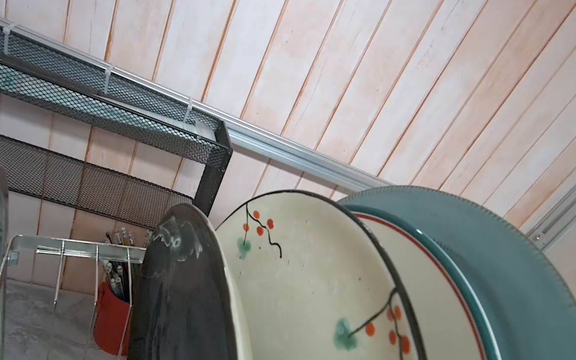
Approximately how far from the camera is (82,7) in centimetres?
42.0

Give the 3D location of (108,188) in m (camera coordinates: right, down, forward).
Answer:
(-0.301, 0.015, 0.521)

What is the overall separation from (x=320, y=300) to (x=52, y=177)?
50.6cm

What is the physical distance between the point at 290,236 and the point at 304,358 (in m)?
0.065

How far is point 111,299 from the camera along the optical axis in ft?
1.489

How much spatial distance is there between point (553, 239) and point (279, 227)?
2.658 ft

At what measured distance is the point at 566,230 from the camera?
0.772 meters

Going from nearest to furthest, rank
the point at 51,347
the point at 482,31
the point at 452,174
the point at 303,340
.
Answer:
1. the point at 303,340
2. the point at 51,347
3. the point at 482,31
4. the point at 452,174

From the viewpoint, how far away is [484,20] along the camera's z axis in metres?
0.582

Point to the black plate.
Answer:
(182, 351)

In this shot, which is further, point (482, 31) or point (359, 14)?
point (482, 31)

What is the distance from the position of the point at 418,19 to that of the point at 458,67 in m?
0.109

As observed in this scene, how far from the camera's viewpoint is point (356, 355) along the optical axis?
147 mm

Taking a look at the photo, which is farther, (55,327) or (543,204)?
(543,204)

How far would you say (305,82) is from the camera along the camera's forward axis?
547 millimetres

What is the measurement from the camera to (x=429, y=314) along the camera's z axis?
17.6 centimetres

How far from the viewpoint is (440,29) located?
57.1 centimetres

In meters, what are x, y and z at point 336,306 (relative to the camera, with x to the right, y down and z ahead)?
(0.023, 0.060, 0.165)
